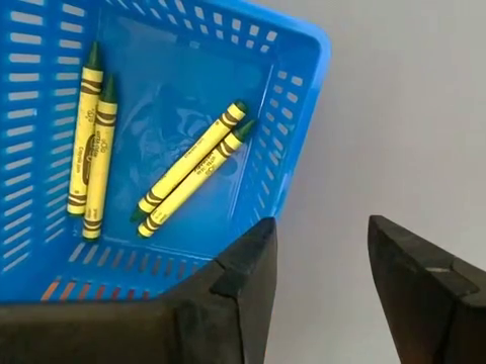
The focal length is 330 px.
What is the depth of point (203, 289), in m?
0.06
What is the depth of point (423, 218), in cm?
21.5
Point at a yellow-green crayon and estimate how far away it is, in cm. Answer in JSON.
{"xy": [107, 106], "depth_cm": 15.9}
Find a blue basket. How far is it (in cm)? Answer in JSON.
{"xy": [200, 54], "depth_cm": 16.4}
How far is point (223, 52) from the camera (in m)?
0.16
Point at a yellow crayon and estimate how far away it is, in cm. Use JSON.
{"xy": [229, 145], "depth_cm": 17.1}
